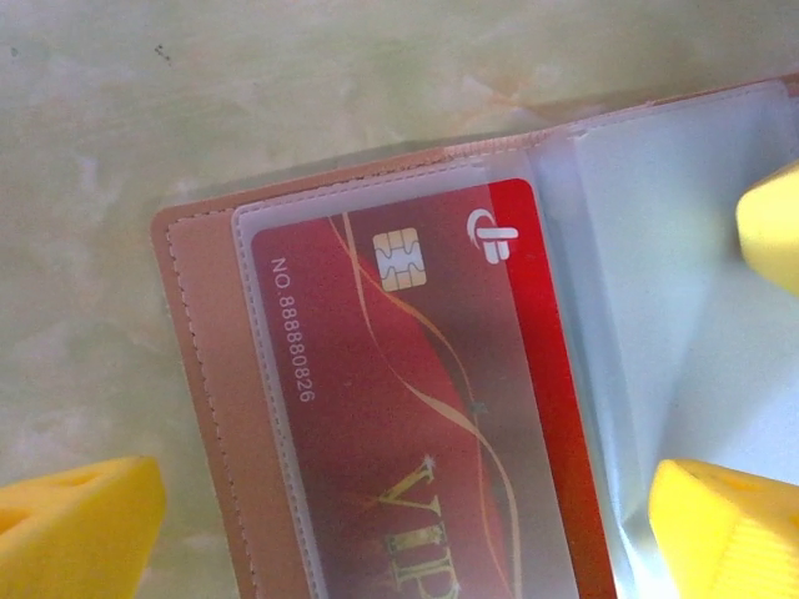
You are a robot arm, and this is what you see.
Could you estimate how far the red card @ (412, 412) is from the fingertips of the gripper?
Close to 0.9 cm.
